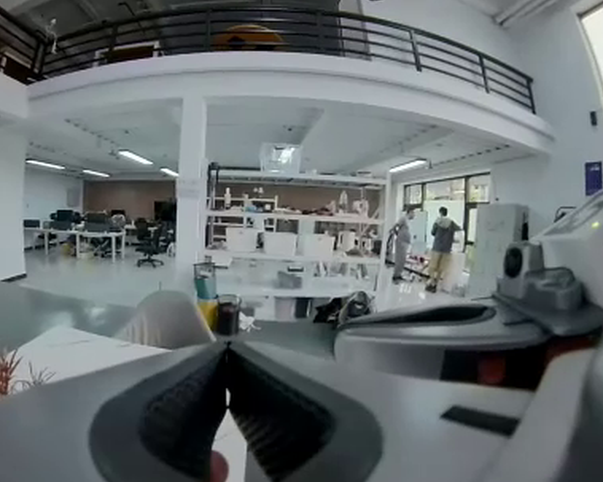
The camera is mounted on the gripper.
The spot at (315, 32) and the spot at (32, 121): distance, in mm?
4074 mm

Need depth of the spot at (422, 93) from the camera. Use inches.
97.7 in

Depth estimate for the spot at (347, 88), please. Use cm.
231.3 cm

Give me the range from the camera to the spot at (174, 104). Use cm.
210.8 cm

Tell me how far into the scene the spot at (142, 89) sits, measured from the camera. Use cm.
186.5 cm

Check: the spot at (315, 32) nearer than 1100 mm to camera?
No

